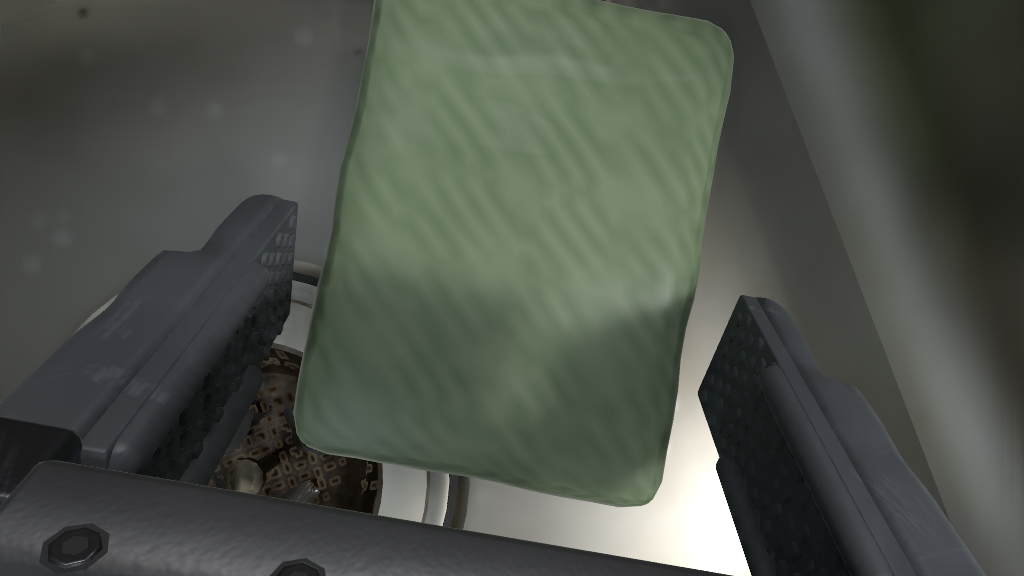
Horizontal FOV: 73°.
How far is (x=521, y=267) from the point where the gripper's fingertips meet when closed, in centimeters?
0.8

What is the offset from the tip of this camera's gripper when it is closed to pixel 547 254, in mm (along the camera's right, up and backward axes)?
(8, 11, -2)

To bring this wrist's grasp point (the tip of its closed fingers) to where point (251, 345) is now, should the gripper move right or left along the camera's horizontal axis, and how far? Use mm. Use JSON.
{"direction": "left", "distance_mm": 48}

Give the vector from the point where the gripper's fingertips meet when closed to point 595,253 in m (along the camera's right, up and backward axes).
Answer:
(0.019, 0.011, -0.003)

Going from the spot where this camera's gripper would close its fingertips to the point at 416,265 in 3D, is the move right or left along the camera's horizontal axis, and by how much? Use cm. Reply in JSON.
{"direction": "left", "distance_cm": 2.1}

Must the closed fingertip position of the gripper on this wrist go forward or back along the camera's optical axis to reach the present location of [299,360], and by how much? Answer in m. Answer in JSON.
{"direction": "forward", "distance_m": 0.043}

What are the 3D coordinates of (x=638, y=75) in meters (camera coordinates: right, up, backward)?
(0.029, 0.048, -0.159)

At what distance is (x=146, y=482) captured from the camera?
0.206ft

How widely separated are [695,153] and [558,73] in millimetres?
36

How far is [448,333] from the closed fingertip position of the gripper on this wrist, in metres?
0.01

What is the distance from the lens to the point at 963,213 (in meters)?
0.17

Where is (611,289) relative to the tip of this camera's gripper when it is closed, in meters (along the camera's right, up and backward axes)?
(0.022, 0.003, -0.003)

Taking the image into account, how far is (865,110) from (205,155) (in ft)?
0.57

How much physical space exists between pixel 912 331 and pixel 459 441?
12.5 cm

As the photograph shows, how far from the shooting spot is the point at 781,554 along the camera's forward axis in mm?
114

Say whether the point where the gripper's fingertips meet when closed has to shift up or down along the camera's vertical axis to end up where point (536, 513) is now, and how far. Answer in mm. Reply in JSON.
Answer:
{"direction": "down", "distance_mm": 55}

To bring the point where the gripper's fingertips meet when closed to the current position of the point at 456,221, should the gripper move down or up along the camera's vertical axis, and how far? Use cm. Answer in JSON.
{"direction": "up", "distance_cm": 1.8}

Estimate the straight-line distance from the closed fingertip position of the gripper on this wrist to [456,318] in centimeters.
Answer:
1.3

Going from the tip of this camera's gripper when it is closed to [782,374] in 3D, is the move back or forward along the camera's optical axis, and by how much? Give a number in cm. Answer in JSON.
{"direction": "back", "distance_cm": 2.8}

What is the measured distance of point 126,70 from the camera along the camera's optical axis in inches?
7.19
